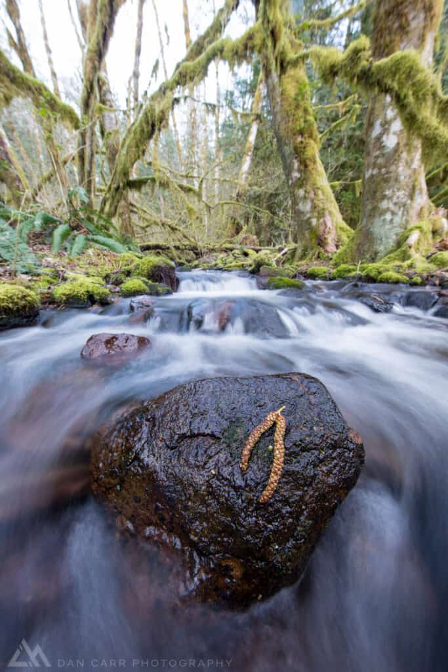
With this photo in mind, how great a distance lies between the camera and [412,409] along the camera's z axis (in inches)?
78.8

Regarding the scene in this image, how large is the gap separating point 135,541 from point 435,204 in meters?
13.0

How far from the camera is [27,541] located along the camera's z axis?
117cm

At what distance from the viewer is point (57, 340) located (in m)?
3.17

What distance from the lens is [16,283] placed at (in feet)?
12.5

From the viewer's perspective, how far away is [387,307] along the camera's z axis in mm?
4449

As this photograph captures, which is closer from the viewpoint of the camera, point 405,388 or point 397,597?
point 397,597

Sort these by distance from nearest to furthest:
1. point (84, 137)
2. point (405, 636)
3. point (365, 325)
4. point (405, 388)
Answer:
point (405, 636) < point (405, 388) < point (365, 325) < point (84, 137)

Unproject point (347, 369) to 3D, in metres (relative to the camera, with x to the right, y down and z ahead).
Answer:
(1.21, 0.32, 2.66)

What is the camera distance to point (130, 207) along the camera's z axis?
9.33m

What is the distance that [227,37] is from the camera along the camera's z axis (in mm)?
6258

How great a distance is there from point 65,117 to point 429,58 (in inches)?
338

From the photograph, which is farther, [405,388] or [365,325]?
[365,325]

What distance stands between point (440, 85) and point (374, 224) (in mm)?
2573

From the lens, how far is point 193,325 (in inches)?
147

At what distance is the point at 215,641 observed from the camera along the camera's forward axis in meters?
0.90

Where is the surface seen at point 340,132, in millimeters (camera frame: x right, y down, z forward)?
(4827, -8421, 11281)

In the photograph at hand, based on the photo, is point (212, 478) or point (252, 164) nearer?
point (212, 478)

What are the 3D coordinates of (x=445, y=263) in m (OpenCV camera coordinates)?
(4.33, -1.42, 5.35)

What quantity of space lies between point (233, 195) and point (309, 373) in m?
12.1

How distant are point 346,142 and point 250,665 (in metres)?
15.0

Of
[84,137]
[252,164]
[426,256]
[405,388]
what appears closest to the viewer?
[405,388]

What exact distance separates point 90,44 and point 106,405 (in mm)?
9692
